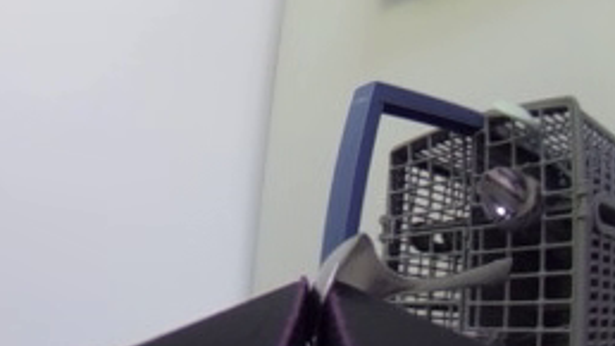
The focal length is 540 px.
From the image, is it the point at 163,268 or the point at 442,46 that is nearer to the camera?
the point at 442,46

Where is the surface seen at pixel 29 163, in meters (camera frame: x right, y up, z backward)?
(-0.345, 0.010, -0.609)

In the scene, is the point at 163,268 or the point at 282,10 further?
the point at 282,10

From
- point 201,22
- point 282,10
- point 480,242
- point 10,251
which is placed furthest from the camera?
point 282,10

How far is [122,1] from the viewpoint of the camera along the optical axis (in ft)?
2.362

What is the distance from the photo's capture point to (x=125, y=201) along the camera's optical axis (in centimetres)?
67.6

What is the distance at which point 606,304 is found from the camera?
250 mm

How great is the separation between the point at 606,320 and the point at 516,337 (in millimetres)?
52

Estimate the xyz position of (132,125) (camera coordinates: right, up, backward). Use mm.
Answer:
(-236, 63, -701)

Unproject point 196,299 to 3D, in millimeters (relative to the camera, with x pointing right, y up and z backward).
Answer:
(-149, -171, -705)

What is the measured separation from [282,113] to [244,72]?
0.105m

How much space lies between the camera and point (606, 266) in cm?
25.5

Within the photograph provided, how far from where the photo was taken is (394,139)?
55.7 centimetres

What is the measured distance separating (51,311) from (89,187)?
0.541 feet

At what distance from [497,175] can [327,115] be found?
0.425 m

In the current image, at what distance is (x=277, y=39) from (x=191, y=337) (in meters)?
0.836

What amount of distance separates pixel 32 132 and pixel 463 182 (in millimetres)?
539

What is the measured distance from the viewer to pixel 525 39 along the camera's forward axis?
43.9 centimetres

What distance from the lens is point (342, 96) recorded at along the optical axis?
0.656m

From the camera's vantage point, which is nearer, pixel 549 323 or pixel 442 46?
pixel 549 323

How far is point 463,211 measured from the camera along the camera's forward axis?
0.308 meters

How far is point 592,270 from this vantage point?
251 millimetres

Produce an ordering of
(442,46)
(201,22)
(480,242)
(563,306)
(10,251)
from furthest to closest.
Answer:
(201,22) → (10,251) → (442,46) → (480,242) → (563,306)
